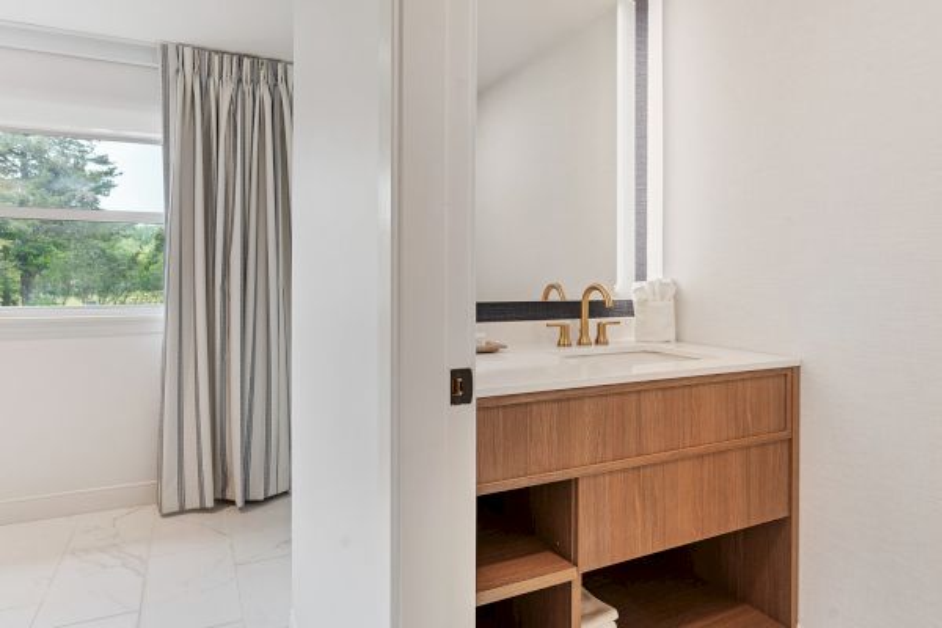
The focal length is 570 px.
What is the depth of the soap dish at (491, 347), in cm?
177.6
